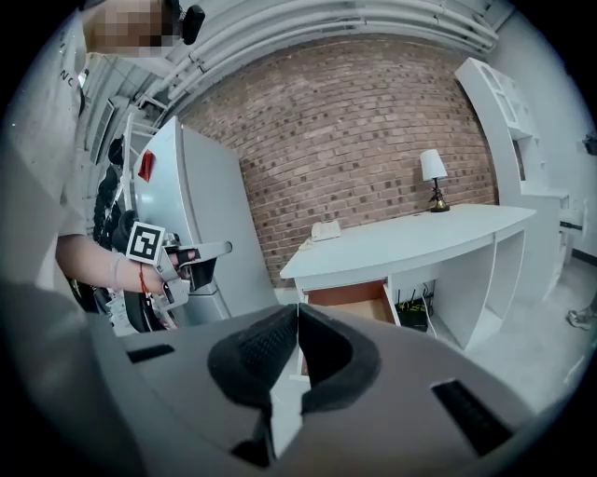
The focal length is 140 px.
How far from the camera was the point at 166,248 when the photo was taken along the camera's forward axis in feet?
0.634

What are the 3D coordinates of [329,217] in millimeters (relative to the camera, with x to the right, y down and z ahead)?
(215, -130, 937)

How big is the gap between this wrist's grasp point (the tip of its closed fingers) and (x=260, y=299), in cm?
88.3

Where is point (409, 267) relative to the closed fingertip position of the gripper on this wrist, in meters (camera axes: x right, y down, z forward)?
(0.368, 0.049, 0.278)

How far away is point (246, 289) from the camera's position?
763 mm

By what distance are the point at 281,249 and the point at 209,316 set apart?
652mm

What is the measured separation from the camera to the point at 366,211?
0.874m

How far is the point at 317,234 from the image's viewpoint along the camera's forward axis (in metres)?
0.755

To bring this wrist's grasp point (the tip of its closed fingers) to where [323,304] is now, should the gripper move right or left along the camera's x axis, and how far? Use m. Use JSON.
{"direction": "right", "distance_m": 0.108}

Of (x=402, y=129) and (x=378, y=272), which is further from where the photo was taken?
(x=402, y=129)

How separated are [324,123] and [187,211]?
0.974m

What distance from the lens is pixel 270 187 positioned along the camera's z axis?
0.983 metres

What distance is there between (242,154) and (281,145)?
12.86 inches

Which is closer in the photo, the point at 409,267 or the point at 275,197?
the point at 409,267

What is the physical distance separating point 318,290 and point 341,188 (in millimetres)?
680

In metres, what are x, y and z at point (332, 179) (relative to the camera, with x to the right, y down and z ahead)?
(0.228, -0.380, 0.881)

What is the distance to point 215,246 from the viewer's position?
0.249 metres

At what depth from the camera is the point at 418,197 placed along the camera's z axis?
2.522 feet

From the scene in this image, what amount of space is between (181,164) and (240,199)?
1.461ft

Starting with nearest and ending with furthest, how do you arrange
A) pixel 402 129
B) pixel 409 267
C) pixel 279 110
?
pixel 409 267 → pixel 402 129 → pixel 279 110

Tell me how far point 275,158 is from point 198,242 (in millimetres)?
762

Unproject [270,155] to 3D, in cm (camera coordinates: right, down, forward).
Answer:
(-19.6, -59.3, 93.1)

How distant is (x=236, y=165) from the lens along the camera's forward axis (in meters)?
0.899

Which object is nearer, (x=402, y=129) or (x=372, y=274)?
(x=372, y=274)

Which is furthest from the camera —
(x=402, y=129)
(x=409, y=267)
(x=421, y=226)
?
(x=402, y=129)

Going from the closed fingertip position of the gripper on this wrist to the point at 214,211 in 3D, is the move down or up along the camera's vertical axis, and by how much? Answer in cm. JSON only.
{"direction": "up", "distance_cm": 18.1}

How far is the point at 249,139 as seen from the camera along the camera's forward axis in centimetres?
93.5
